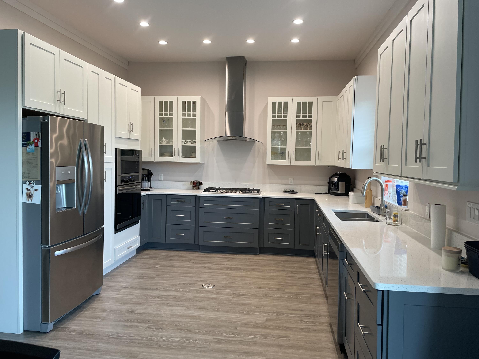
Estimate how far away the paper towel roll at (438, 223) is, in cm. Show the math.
Endpoints: (438, 204), (438, 249)
Physical span ≈ 30.1 cm
Apparent span = 249 - 204 = 45 px
Focal length ≈ 360 px
Distance = focal length · physical span / apparent span = 360 · 30.1 / 45 = 240.8 cm
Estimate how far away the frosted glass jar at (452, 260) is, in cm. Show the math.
Endpoints: (451, 246), (451, 271)
Physical span ≈ 13.1 cm
Apparent span = 271 - 246 = 25 px
Distance = focal length · physical span / apparent span = 360 · 13.1 / 25 = 188.6 cm
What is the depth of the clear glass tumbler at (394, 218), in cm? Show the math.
Endpoints: (393, 209), (393, 225)
Physical span ≈ 14.3 cm
Apparent span = 225 - 209 = 16 px
Distance = focal length · physical span / apparent span = 360 · 14.3 / 16 = 321.8 cm
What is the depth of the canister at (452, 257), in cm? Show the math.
Endpoints: (451, 246), (451, 271)
Physical span ≈ 13.1 cm
Apparent span = 271 - 246 = 25 px
Distance = focal length · physical span / apparent span = 360 · 13.1 / 25 = 188.6 cm
